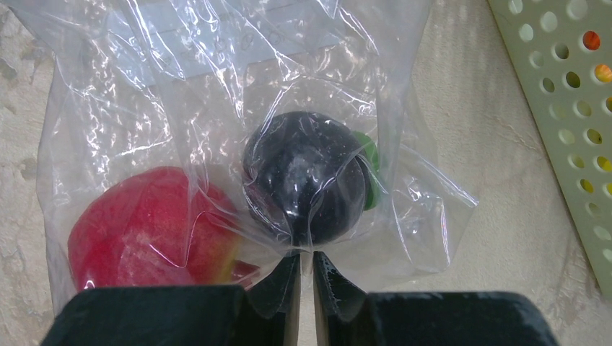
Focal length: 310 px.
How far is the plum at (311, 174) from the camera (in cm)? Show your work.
Real size ≈ 5.9 cm
Edges: (248, 204), (363, 151)
Apparent size = √((363 − 248)² + (204 − 151)²) = 127 px
Distance = focal length × real size ÷ apparent size = 310 × 5.9 ÷ 127 = 14.4 cm
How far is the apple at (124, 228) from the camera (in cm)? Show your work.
Real size ≈ 6.0 cm
Edges: (70, 231), (214, 224)
Apparent size = √((214 − 70)² + (231 − 224)²) = 144 px
Distance = focal length × real size ÷ apparent size = 310 × 6.0 ÷ 144 = 12.9 cm
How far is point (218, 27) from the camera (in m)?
0.172
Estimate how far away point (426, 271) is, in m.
0.197
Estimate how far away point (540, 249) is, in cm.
19.8
